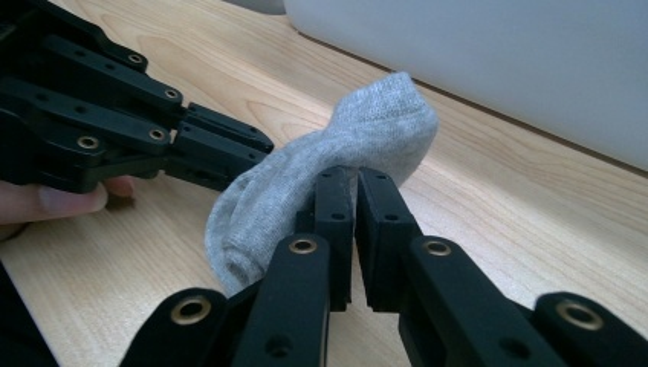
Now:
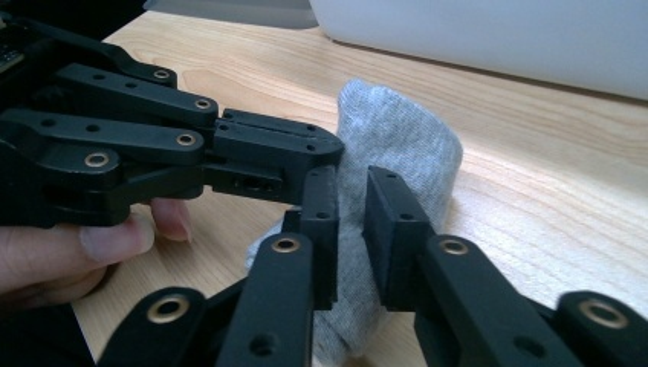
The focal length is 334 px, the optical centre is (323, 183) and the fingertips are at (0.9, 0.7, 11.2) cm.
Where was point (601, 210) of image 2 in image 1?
[503, 215]
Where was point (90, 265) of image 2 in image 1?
[42, 215]
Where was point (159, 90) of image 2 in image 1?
[135, 76]
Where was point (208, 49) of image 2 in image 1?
[167, 17]
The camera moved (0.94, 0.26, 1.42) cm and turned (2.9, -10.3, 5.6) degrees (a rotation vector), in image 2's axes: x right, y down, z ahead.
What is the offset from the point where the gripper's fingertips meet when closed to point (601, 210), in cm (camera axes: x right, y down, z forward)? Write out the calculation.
In image 1: (503, 215)
Lens distortion: small
With the camera's turn undone = (503, 215) rotated by (-2.9, 10.3, -5.6) degrees = (595, 214)
Parallax in x = 595 - 601 = -6 px, too small to triangulate
Depth by eye: about 11.1 cm
Right of the camera: about 9.4 cm
Down from the camera: about 0.9 cm
From the fingertips = (right, down, depth) - fingertips = (9.4, 0.9, 11.1) - (0.9, 0.7, 11.2) = (8.5, 0.2, -0.1) cm
Between the fingers? no
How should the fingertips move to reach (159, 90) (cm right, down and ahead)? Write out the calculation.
In image 1: (135, 76)
Lens distortion: small
With the camera's turn undone = (135, 76) rotated by (-2.9, 10.3, -5.6) degrees = (202, 116)
Parallax in x = 202 - 159 = 43 px
Pixels from centre = 202 - 323 = -121 px
Depth = (focal length * move right - pixels from centre * move ahead) / parallax = (334 * 0.94 - (-121) * 1.42) / 43 = (313.96 - (-171.82)) / 43 = 485.78 / 43 = 11.3 cm
Right of the camera = (x - centre x) * depth / focal length = (159 - 323) * 11.3 / 334 = -5.5 cm
Down from the camera = (y - centre y) * depth / focal length = (90 - 183) * 11.3 / 334 = -3.1 cm
From the fingertips = (right, down, depth) - fingertips = (-5.5, -3.1, 11.3) - (0.9, 0.7, 11.2) = (-6.4, -3.8, 0.1) cm
Between the fingers? no
